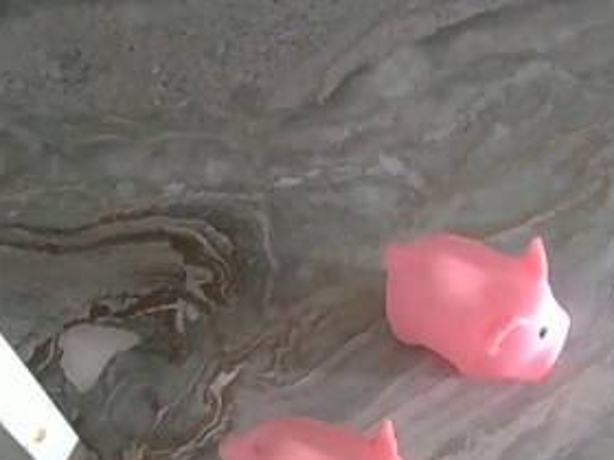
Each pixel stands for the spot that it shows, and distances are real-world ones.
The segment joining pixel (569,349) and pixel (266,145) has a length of 0.106m.
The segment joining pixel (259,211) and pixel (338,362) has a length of 0.053m.
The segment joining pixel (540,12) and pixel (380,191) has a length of 0.093m.
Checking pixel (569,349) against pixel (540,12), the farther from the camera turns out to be pixel (540,12).
